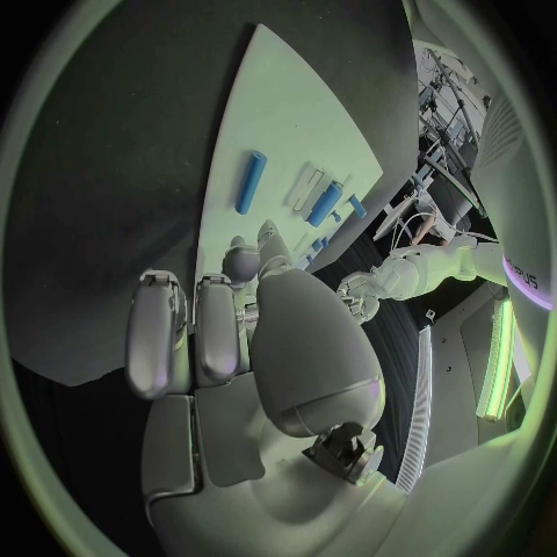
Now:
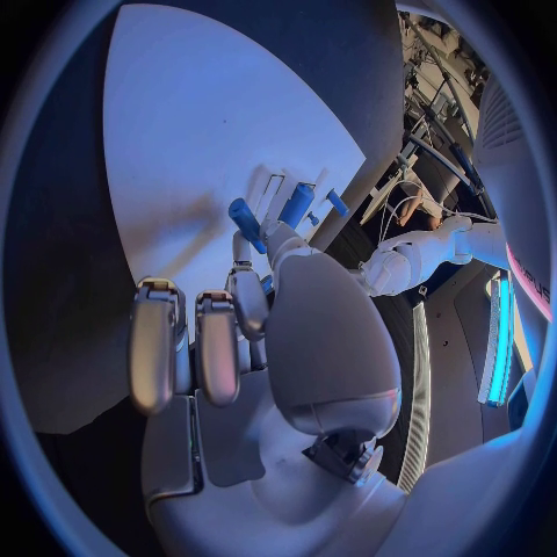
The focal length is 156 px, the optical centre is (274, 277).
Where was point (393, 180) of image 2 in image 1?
[408, 199]
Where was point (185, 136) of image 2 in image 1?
[271, 126]
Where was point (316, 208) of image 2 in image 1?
[339, 208]
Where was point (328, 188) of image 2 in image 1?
[350, 193]
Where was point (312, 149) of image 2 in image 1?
[343, 157]
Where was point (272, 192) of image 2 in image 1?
[313, 183]
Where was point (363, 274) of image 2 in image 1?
[375, 276]
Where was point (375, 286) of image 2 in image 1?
[385, 286]
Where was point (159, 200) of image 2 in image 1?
[243, 164]
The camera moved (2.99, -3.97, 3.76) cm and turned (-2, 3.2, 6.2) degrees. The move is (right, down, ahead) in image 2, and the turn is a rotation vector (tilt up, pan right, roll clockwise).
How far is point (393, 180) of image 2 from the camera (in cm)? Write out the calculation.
Match in image 1: (408, 199)
Lens distortion: too large to triangulate
Depth ≈ 108.4 cm
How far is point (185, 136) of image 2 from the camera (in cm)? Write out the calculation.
Match in image 1: (271, 126)
Lens distortion: too large to triangulate
Depth ≈ 6.3 cm
